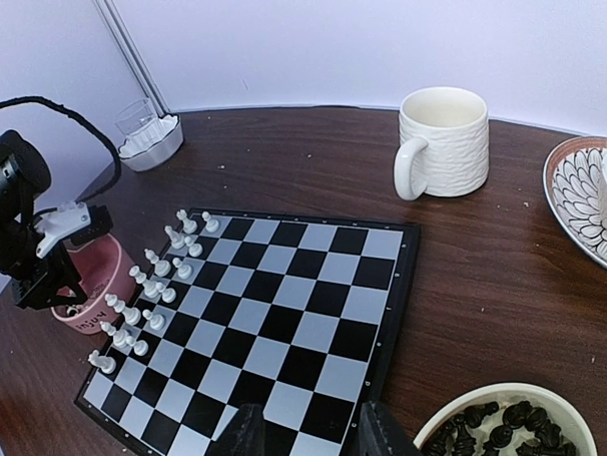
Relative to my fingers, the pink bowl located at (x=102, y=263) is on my left.
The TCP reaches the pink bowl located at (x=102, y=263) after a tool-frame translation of 28.5 cm left, 11.1 cm down and 30.1 cm forward.
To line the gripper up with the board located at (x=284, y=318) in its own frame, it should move 2.0 cm left and 8.6 cm down.
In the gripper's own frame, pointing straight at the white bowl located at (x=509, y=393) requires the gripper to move down.
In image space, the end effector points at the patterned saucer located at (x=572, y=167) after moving up.
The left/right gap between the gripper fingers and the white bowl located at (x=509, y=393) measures 12.8 cm right.
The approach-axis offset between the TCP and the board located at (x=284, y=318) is 16.6 cm.
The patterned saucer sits 28.9 cm from the camera.
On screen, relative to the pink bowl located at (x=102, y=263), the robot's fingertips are lower.
